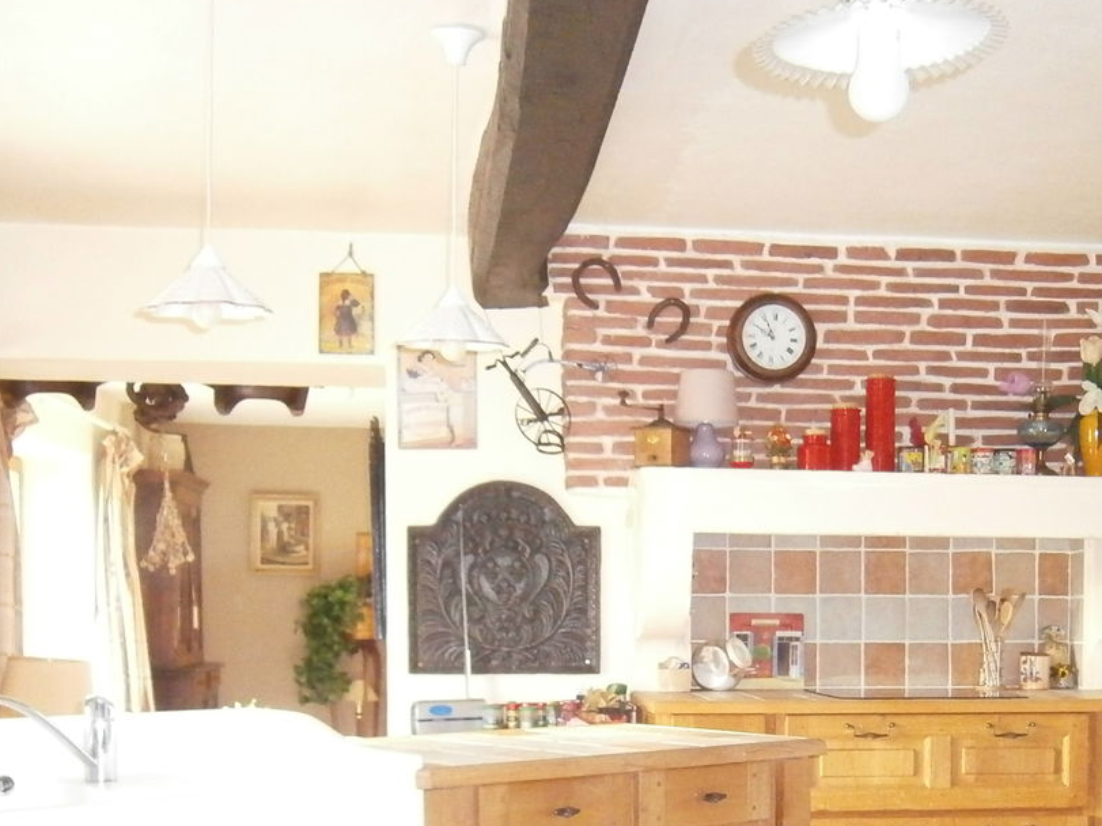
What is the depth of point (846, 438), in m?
5.176
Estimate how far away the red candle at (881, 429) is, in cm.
523.8
